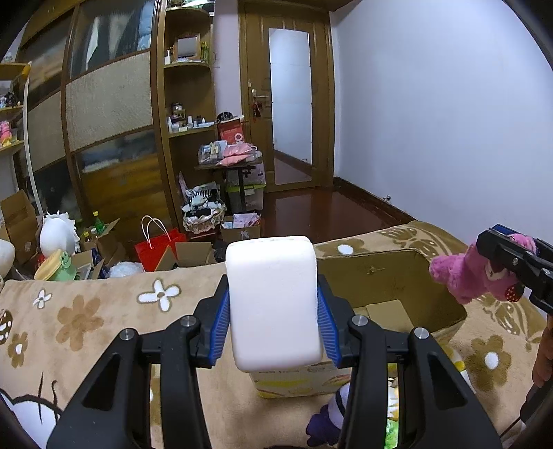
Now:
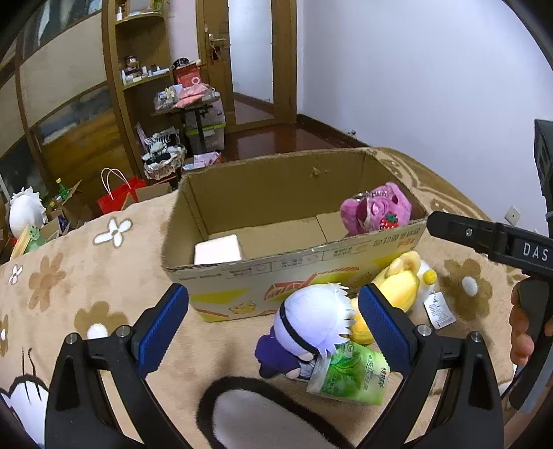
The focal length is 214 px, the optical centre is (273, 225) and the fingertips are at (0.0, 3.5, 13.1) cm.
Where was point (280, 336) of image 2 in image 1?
[334, 417]
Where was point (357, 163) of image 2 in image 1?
[407, 260]
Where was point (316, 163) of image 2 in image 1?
[371, 260]
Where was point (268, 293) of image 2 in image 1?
[328, 381]
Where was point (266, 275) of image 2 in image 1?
[332, 370]
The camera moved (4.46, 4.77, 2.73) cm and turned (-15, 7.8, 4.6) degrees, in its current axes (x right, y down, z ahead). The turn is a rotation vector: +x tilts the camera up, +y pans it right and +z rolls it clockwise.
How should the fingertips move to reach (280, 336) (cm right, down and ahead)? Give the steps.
Match in image 1: (334, 417)
Lens distortion: too large to triangulate
Estimated depth ≈ 15.4 cm
Right of the camera ≈ 0.6 cm
Down from the camera ≈ 8.8 cm
From the fingertips = (right, down, depth) − fingertips = (0.6, 8.8, 15.4) − (0.0, 3.5, 13.1) = (0.6, 5.3, 2.3) cm
Would the fingertips close on that exact spot? no
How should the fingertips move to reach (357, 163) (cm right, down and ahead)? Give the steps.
Match in image 1: (407, 260)
Lens distortion: too large to triangulate
Estimated depth ≈ 27.0 cm
Right of the camera ≈ 11.6 cm
Down from the camera ≈ -8.5 cm
From the fingertips = (right, down, depth) − fingertips = (11.6, -8.5, 27.0) − (0.0, 3.5, 13.1) = (11.6, -12.0, 13.9) cm
Would the fingertips close on that exact spot? no
